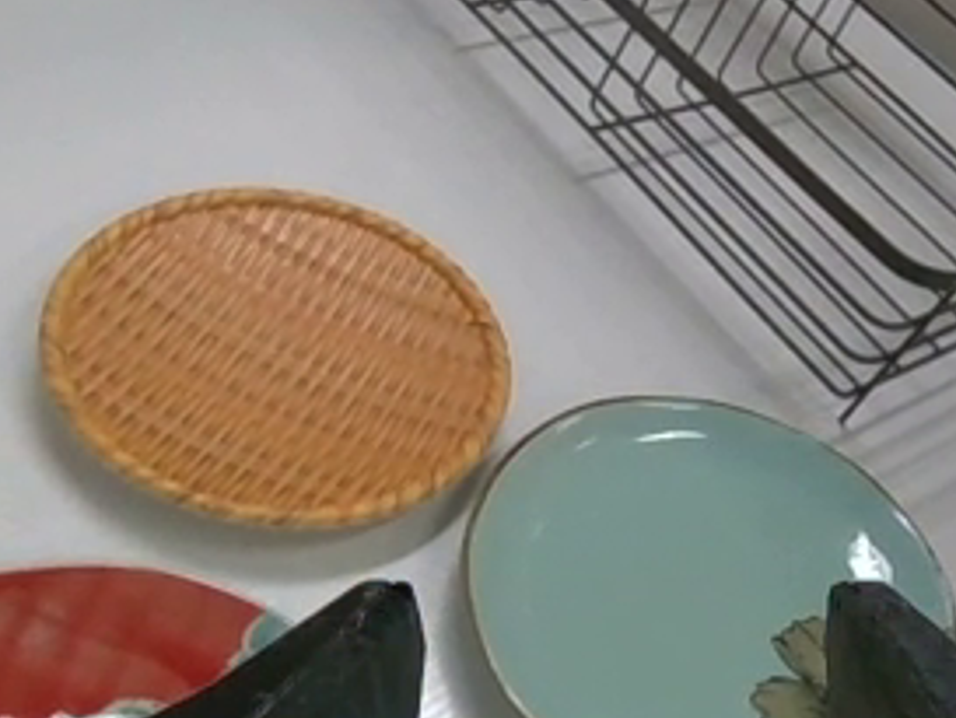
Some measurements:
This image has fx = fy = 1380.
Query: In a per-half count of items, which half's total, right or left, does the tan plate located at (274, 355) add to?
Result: left
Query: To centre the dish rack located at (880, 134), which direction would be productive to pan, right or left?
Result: right
